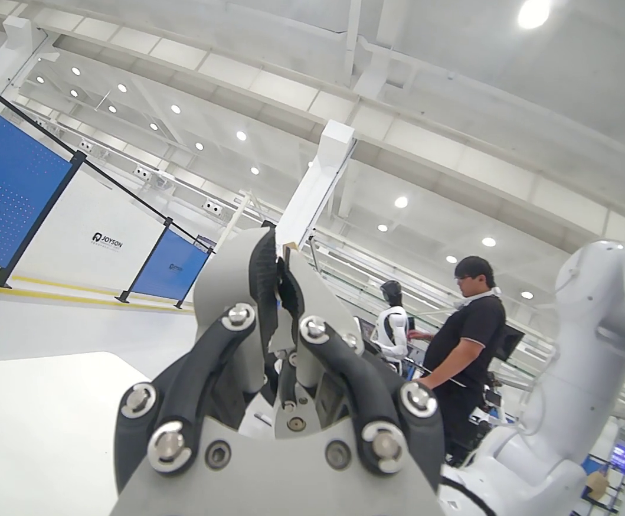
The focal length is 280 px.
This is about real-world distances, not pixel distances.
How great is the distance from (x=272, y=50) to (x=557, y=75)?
4481mm

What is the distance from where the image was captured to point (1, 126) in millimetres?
1487

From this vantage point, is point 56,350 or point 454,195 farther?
point 454,195

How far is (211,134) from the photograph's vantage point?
6.82m

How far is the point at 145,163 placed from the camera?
7.02 metres

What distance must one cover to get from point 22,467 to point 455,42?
205.14 inches

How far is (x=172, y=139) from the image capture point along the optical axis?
7300mm

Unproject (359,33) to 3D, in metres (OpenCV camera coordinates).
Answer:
(0.708, -3.314, 4.102)

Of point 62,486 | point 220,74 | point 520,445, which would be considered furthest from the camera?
point 220,74

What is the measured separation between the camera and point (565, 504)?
404mm

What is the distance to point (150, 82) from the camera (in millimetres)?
5931

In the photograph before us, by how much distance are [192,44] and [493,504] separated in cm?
749.5

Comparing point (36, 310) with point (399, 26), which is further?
point (399, 26)

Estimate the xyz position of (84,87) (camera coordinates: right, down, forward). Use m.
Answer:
(-6.006, -4.529, 6.606)

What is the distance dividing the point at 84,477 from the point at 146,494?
1.405 ft

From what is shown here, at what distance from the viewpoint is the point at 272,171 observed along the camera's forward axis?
7.27m

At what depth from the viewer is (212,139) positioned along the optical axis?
7013mm
